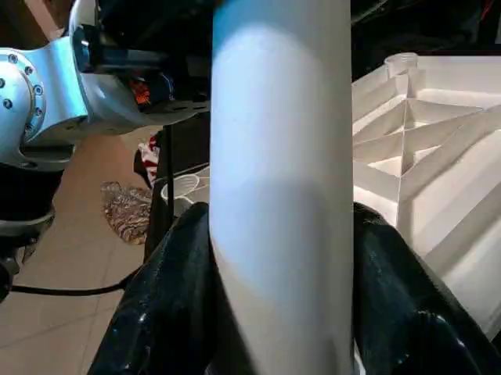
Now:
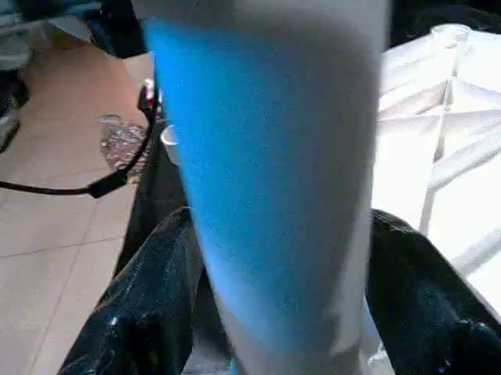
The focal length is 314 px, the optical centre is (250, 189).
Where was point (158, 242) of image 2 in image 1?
on the gripper
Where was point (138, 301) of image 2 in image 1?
on the gripper
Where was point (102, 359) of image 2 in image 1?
on the gripper
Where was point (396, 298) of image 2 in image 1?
on the gripper
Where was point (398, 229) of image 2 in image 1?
on the gripper
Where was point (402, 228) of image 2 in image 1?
on the gripper
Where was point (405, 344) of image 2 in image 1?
on the gripper
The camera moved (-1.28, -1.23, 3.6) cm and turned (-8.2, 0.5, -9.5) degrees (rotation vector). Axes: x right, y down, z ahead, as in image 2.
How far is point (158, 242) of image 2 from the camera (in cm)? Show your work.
Same point in image 1: it moves with the camera, so can't triangulate
Depth ~ 7.7 cm
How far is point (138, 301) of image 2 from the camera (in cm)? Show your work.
Same point in image 1: it moves with the camera, so can't triangulate
Depth ~ 6.1 cm
